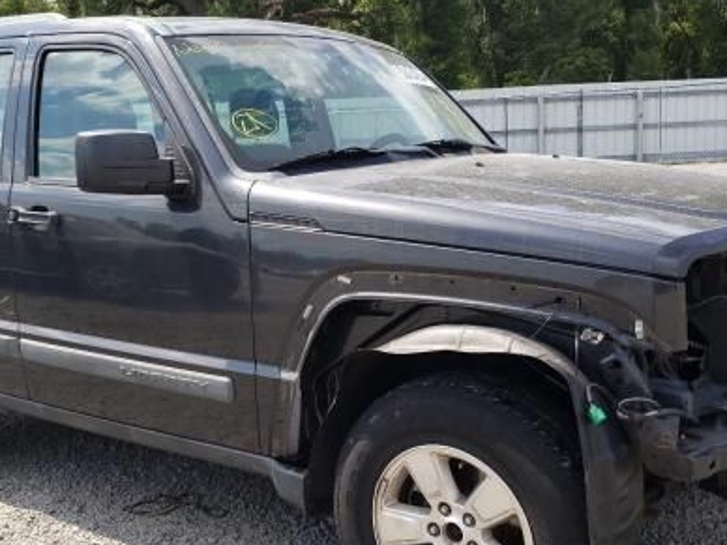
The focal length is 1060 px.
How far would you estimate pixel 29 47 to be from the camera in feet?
14.8

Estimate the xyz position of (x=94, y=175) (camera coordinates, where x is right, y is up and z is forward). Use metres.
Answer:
(-0.92, 0.33, 3.62)

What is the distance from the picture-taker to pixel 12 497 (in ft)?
16.3

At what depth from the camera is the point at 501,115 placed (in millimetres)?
24971

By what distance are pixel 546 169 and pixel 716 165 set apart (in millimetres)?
21913

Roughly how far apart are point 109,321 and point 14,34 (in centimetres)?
141

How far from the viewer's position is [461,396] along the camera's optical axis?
3244 mm

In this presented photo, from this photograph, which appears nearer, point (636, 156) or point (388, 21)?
point (636, 156)

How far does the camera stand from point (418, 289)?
10.9ft

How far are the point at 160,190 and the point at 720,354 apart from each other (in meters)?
1.96

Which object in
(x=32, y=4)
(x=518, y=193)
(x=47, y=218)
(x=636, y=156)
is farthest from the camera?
(x=32, y=4)

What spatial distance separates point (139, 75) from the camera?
408 centimetres

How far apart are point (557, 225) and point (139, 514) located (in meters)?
2.52

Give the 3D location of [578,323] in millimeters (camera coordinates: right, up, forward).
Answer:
(608, -145, 3025)

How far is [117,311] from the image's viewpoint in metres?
4.10

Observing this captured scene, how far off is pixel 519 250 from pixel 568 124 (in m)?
22.8

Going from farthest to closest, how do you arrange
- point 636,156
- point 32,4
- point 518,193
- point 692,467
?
point 32,4 > point 636,156 > point 518,193 > point 692,467

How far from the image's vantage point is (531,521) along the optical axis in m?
3.10

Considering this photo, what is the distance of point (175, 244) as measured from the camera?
12.7ft

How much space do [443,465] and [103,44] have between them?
219 cm

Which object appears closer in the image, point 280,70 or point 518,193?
point 518,193

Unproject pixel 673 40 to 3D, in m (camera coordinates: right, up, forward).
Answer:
(12.50, 9.34, 43.92)
